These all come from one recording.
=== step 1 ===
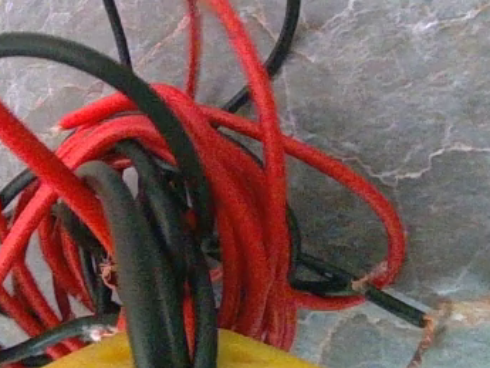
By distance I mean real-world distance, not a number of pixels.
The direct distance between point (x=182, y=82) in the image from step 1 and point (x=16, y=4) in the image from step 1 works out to 4.5 in.
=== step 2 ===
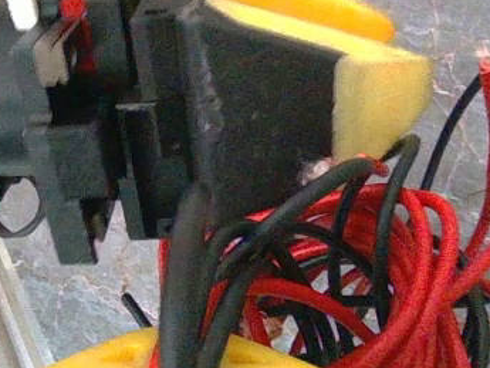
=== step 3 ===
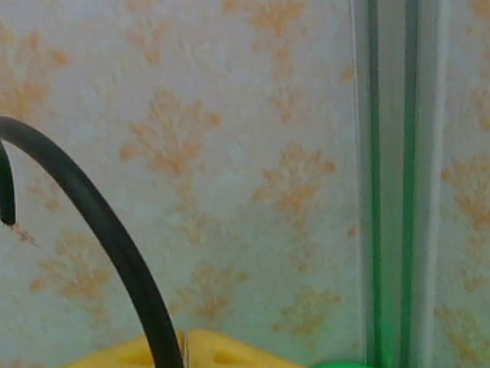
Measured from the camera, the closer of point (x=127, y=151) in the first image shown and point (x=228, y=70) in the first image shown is point (x=127, y=151) in the first image shown.
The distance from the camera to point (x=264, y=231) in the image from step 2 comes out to 3.9 in.
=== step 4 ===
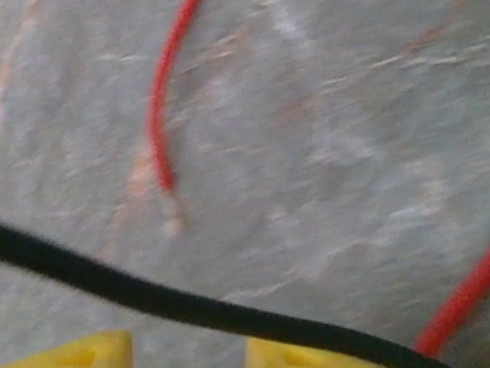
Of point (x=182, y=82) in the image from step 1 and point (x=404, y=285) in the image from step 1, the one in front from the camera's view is point (x=404, y=285) in the image from step 1.
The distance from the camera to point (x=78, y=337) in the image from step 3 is 13.4 in.
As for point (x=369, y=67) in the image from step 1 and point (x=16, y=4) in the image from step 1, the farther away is point (x=16, y=4) in the image from step 1.
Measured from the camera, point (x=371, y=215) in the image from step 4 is 4.2 in away.
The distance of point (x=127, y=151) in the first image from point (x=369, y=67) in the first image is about 2.5 in.
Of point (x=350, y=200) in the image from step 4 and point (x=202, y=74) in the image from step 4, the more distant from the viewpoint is point (x=202, y=74) in the image from step 4.
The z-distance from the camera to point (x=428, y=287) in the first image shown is 4.7 in.
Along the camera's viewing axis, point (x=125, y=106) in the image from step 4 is 6.4 in out.
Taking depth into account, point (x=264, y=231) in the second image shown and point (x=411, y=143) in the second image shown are 2.4 in apart.
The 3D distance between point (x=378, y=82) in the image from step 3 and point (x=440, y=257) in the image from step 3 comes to 5.4 in.
